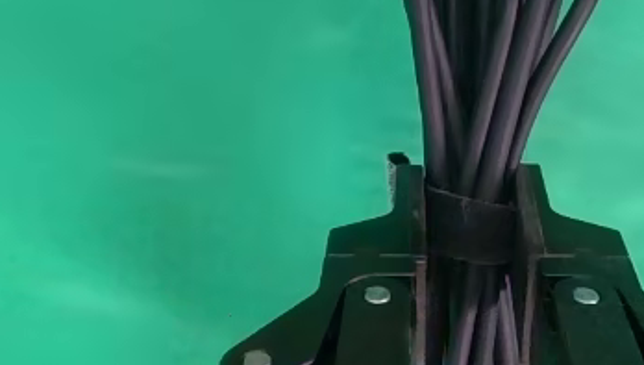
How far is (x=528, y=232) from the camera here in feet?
0.448

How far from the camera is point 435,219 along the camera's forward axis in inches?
6.05

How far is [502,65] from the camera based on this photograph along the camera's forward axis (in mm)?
148

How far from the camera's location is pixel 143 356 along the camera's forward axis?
0.248 metres

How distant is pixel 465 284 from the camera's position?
0.155m

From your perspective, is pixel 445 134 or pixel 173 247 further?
pixel 173 247

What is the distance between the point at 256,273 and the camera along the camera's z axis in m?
0.237

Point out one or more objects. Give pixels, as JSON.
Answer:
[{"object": "cable", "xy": [483, 4]}]

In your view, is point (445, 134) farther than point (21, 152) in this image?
No

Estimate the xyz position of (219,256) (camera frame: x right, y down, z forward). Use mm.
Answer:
(-29, 21, 239)

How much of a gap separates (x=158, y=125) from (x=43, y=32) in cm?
4.2

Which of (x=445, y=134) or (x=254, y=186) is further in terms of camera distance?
(x=254, y=186)

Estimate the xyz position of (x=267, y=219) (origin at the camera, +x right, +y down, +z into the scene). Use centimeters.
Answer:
(-1.5, 1.1, 23.5)

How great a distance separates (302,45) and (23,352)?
126 millimetres

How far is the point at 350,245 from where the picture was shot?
139 mm

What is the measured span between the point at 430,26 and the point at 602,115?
0.083m

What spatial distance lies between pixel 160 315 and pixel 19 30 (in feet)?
0.300

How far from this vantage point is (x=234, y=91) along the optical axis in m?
0.232
